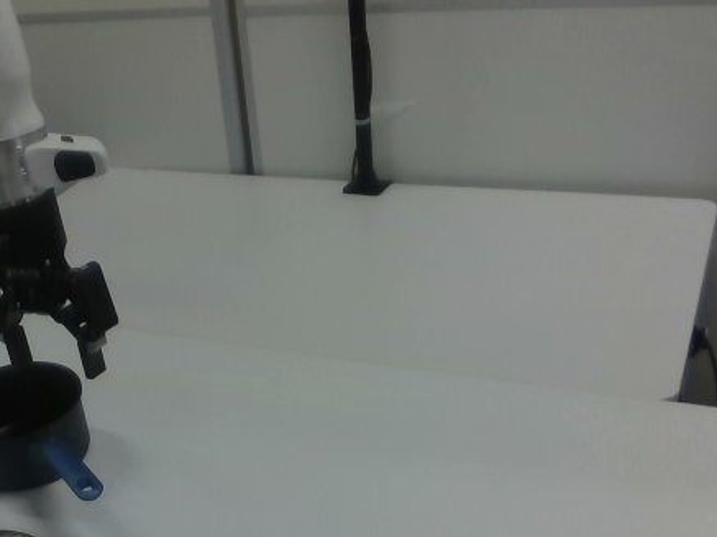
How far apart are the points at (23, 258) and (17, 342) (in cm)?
12.1
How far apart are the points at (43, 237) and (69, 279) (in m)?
0.04
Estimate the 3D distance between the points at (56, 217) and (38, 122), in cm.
8.0
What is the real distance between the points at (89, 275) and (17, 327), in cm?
12.7
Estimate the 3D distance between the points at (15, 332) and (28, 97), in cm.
22.2
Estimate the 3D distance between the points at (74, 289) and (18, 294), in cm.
7.1
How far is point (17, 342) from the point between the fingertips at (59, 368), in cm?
5.0
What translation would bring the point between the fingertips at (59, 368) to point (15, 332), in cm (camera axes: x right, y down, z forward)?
-4.3, -3.4, 0.9
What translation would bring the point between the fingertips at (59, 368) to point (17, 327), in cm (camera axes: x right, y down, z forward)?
-4.2, -3.8, 1.1
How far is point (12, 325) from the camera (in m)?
0.92
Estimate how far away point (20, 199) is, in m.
0.82
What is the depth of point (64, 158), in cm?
80.7
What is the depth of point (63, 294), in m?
0.87
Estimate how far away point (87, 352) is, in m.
0.87
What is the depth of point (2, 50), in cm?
76.4
